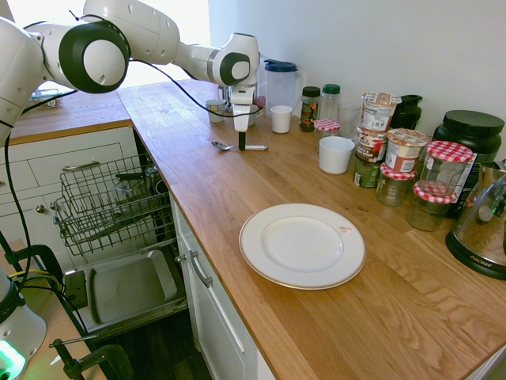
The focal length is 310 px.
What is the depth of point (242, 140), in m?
1.006
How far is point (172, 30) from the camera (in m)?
0.613
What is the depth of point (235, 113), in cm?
87.5
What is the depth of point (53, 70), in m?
0.485
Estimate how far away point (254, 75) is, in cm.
88.8
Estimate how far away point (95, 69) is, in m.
0.469
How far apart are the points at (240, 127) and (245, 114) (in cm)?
3.9
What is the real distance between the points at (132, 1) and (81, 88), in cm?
19.2
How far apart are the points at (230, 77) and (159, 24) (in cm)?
24.4
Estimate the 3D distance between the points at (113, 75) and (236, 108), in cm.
42.0
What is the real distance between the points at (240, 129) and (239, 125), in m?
0.013
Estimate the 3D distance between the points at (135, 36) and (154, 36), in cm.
3.8
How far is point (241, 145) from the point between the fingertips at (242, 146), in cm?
1.6
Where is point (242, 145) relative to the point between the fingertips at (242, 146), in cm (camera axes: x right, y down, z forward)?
0.1, -0.3, -1.6
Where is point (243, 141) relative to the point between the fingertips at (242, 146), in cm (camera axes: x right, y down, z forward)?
0.6, -1.4, -2.7
